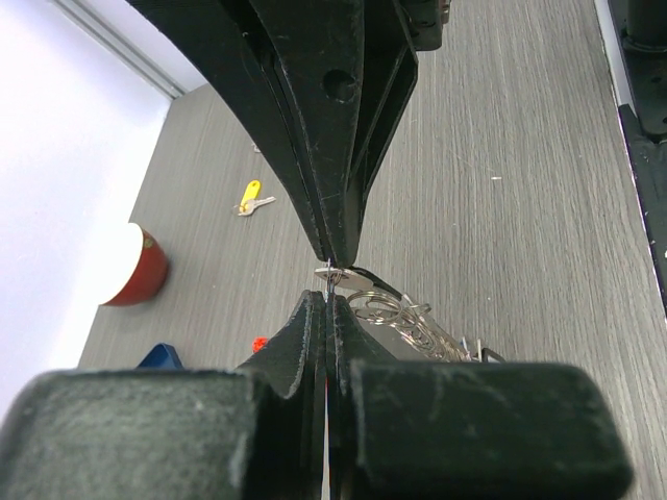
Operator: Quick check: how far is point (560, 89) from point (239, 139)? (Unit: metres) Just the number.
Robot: 0.428
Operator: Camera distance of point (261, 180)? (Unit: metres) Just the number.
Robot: 0.540
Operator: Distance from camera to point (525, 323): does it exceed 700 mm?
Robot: No.
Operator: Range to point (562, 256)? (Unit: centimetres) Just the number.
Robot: 30.0
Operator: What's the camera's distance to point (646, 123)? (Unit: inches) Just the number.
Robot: 11.8
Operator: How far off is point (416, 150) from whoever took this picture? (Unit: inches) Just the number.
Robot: 16.5
